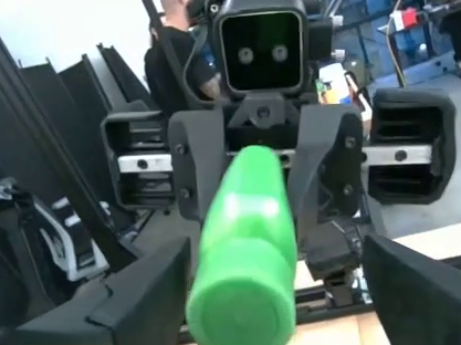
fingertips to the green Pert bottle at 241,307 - 43 millimeters
